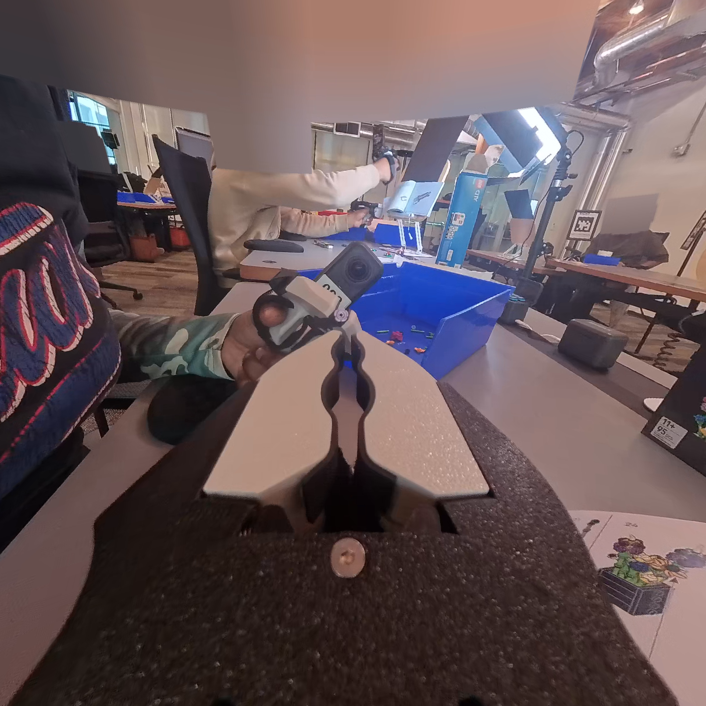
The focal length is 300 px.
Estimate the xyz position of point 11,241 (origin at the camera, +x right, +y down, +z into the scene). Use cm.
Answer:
(-20.0, -6.5, 17.3)

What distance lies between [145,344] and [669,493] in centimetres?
48.5

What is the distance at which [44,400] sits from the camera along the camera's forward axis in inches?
6.89

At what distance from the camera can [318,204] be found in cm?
97.0

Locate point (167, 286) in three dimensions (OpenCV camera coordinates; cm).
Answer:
(-184.6, -66.5, 295.3)

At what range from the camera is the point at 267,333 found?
0.697 ft

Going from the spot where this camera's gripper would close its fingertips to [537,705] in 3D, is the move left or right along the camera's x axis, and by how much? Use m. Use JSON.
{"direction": "right", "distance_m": 0.025}

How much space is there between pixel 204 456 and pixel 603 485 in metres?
0.317

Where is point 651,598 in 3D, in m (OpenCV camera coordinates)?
(0.118, 0.097, 0.117)

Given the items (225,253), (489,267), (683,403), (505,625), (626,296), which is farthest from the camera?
(489,267)

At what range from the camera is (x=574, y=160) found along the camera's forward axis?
4.916 metres

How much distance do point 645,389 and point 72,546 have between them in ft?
2.091

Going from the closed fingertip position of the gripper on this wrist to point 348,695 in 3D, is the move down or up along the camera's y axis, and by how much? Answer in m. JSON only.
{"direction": "down", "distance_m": 0.051}

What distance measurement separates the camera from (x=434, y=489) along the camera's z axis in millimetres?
65

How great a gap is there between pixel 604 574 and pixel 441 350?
0.204 m

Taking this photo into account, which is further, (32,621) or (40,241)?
(40,241)

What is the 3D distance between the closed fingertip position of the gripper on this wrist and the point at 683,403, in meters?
0.365

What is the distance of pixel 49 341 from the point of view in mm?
182

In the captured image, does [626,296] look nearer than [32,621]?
No

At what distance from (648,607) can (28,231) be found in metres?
0.367

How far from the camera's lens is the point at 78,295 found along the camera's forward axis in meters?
0.210

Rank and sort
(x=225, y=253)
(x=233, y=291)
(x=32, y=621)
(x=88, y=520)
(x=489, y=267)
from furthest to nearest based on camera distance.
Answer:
(x=489, y=267)
(x=225, y=253)
(x=233, y=291)
(x=88, y=520)
(x=32, y=621)

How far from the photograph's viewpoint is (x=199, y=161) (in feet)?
3.510

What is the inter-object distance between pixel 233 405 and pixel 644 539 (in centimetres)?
20.6

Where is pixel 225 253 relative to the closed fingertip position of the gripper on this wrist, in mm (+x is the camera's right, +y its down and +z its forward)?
(-431, -329, 864)

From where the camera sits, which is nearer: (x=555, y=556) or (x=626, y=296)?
(x=555, y=556)

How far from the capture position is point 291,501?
0.067 meters
